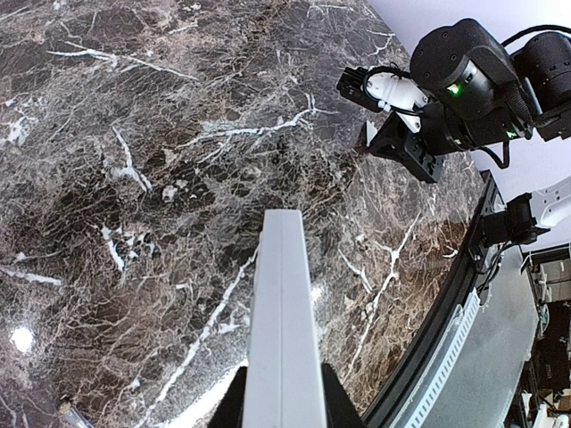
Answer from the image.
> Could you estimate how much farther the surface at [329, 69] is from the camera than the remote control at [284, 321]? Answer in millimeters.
325mm
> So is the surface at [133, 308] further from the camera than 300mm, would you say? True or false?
False
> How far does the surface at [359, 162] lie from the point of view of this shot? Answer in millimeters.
392mm
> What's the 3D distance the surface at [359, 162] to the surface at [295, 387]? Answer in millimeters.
358mm
